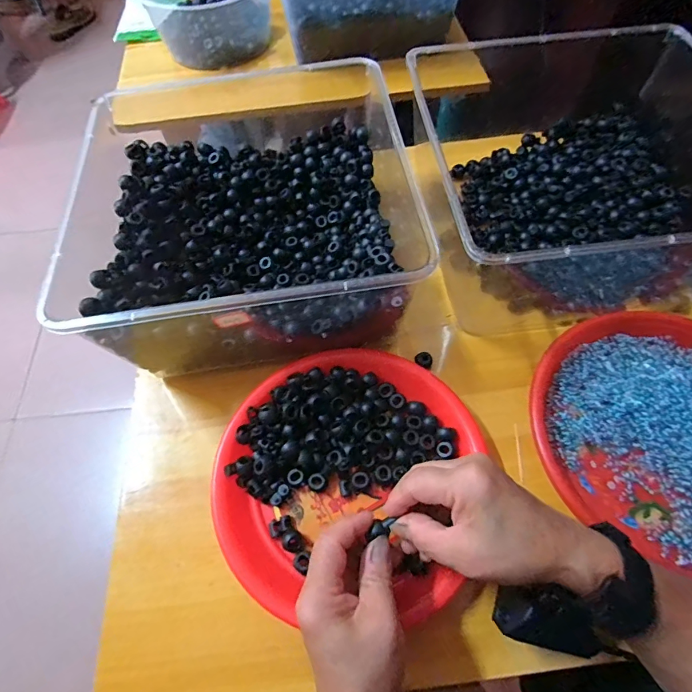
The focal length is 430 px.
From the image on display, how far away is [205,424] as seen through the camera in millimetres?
425

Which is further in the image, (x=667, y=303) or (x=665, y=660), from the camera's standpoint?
(x=667, y=303)

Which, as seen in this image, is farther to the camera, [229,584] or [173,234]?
[173,234]

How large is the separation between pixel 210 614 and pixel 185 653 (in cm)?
3.0

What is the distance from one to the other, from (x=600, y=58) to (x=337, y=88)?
15.26 inches

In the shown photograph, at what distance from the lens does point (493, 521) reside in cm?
25.1

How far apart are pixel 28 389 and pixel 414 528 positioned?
108.7 cm

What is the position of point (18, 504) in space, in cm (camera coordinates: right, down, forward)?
(-67.9, 32.9, 88.7)

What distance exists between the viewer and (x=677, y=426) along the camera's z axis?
14.67 inches

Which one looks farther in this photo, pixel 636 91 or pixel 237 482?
pixel 636 91

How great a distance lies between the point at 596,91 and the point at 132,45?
77.0 cm

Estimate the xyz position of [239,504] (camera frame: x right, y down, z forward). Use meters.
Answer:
(-0.091, 0.136, 0.365)

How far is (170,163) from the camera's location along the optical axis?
473 mm

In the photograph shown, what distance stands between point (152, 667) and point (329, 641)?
6.75 inches

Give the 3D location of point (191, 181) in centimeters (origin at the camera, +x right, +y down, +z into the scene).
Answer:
(-17.5, -18.7, 48.6)

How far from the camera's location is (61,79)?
1709mm

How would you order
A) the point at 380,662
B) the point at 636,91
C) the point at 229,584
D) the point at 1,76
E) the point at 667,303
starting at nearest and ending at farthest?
the point at 380,662
the point at 229,584
the point at 667,303
the point at 636,91
the point at 1,76

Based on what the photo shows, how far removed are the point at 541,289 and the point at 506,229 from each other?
96mm

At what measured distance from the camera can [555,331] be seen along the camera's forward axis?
454mm

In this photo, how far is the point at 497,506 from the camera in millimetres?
253

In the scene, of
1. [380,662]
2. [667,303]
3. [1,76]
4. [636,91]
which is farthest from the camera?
[1,76]

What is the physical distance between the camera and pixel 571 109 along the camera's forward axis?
1.980 ft

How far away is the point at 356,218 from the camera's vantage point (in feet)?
1.570
